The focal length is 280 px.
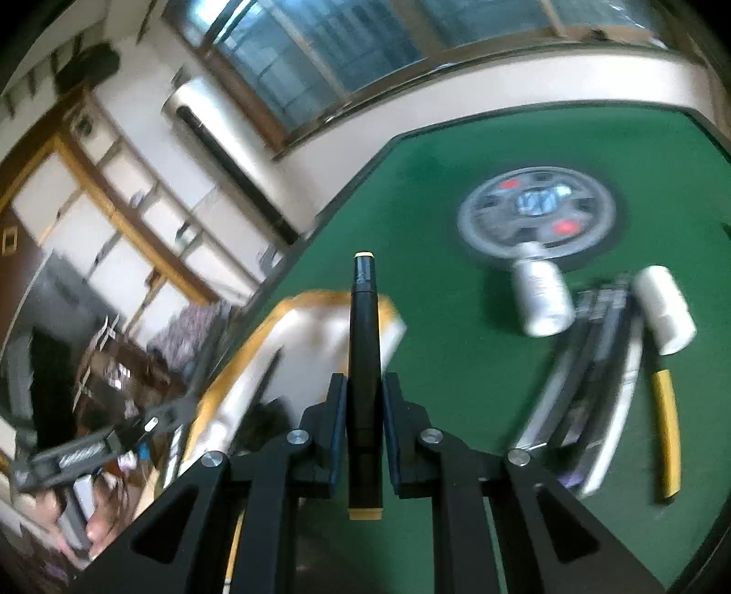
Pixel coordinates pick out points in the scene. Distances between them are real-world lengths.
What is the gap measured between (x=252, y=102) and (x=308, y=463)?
2215 millimetres

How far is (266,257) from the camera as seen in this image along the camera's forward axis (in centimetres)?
215.6

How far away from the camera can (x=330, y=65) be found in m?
1.28

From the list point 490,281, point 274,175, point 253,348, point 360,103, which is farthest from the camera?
point 274,175

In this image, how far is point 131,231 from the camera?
4.304 ft

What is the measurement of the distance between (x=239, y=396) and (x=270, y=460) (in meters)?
0.29

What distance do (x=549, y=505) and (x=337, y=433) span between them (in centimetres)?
6.6

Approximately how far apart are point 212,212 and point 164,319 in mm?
846

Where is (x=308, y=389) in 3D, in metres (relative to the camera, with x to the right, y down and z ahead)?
(-0.057, 0.093, 0.269)

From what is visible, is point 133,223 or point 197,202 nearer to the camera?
point 133,223

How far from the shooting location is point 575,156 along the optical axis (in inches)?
11.17

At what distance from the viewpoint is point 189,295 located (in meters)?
1.68

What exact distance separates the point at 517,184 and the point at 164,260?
6.316ft

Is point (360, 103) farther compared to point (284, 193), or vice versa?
point (284, 193)

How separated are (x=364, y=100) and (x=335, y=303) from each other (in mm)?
1494

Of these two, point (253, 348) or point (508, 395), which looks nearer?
point (508, 395)

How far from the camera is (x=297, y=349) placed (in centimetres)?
32.1

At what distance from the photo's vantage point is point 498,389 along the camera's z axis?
0.18m

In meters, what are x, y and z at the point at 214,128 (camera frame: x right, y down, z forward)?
(-0.952, -1.079, 1.367)

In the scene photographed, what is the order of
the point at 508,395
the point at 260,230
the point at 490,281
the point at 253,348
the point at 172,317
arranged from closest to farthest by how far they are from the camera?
the point at 508,395, the point at 490,281, the point at 253,348, the point at 172,317, the point at 260,230

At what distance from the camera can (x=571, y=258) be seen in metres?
0.20

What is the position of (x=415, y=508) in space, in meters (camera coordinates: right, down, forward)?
(0.034, 0.140, 0.147)

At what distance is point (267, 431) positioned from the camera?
0.23m
